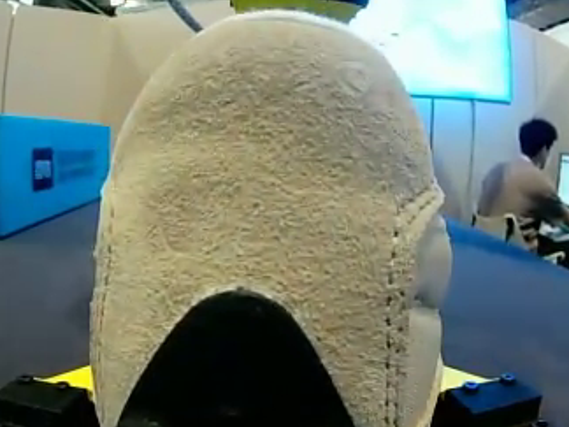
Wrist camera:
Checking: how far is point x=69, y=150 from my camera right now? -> Its depth is about 49.4 cm.
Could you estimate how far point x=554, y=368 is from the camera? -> That's 15.4 cm.
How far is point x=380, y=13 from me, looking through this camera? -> Somewhere near 177.3 cm.
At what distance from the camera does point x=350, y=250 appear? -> Its depth is about 4.8 cm.
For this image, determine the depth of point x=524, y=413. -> The camera is 6.1 cm from point x=524, y=413.
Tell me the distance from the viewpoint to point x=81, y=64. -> Roughly 225.7 cm from the viewpoint.
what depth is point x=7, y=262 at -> Somewhere near 26.6 cm.
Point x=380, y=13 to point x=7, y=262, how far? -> I get 204.1 cm.
